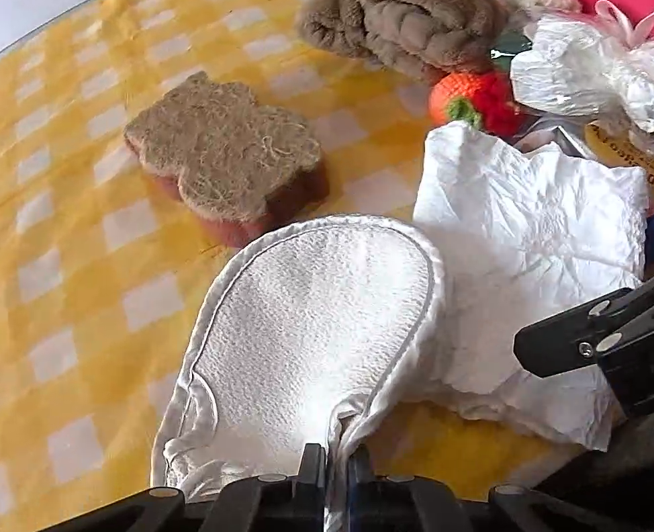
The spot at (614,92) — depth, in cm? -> 18.3 centimetres
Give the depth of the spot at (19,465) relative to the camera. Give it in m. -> 0.214 metres
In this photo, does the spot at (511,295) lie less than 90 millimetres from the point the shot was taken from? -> no
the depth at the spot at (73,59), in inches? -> 15.7 inches
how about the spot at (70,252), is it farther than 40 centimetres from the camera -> no
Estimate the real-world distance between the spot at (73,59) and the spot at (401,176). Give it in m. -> 0.339 metres
